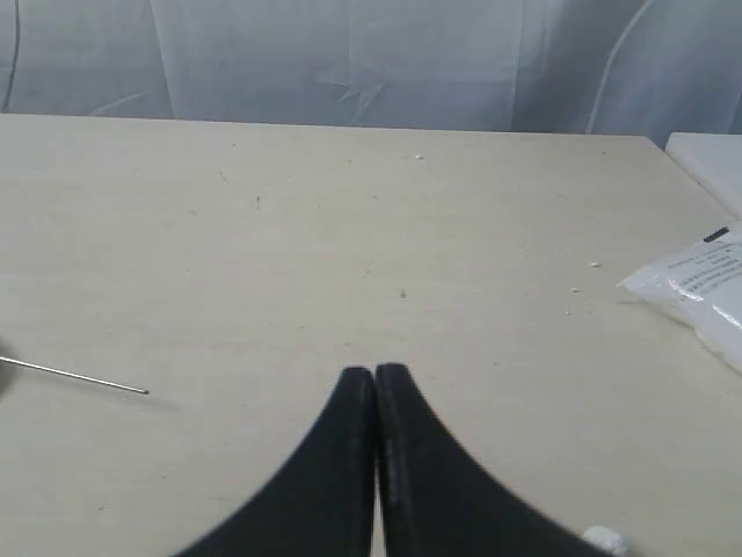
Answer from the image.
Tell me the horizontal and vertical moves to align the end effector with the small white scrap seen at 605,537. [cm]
10.9 centimeters right and 14.2 centimeters down.
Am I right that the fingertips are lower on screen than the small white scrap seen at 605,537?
No.
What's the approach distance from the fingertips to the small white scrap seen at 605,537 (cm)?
I'd say 10.2 centimeters.
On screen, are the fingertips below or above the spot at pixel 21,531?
The fingertips appear above the spot at pixel 21,531 in the camera image.
